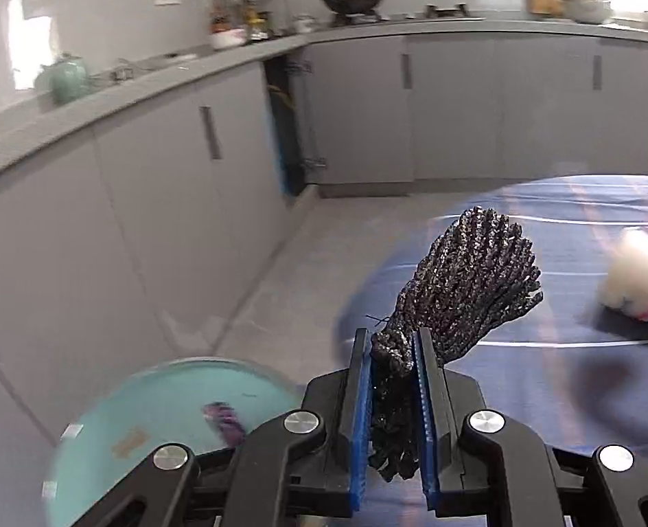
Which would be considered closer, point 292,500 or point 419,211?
point 292,500

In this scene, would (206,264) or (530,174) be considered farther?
(530,174)

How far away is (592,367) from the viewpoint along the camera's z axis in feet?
0.795

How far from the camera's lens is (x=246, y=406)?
34.7 cm

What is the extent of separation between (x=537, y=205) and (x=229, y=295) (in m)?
0.981

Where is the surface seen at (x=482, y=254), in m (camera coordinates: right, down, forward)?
(0.060, -0.003, 0.154)

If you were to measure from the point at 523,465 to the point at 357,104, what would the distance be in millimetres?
1842

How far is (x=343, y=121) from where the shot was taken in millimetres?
1813

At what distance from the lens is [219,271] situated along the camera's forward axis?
3.905 feet

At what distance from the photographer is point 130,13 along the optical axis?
1.365 m

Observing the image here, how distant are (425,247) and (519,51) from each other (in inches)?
58.83

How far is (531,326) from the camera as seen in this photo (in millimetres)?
288

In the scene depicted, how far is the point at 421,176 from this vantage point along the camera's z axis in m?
1.862

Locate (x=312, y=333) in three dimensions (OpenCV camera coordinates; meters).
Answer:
(-0.036, 0.209, 1.259)

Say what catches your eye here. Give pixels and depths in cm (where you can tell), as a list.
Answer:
- pale green round trash bin [162, 425]: 35.7 cm
- blue striped cloth [629, 438]

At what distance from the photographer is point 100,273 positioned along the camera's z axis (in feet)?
2.460

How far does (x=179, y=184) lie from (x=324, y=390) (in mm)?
987

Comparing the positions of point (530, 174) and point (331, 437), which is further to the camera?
point (530, 174)
